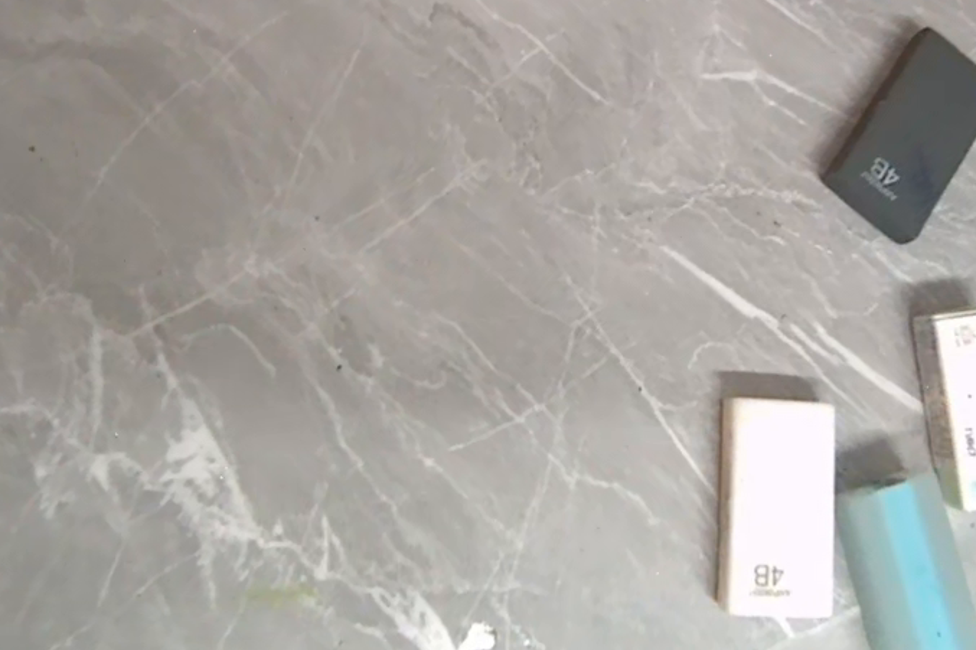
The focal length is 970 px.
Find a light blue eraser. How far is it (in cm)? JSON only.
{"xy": [897, 516], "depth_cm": 21.4}
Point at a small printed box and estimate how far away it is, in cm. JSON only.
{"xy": [955, 342], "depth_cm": 22.4}
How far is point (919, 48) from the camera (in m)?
0.237
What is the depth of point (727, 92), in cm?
23.6
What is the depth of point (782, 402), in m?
0.218
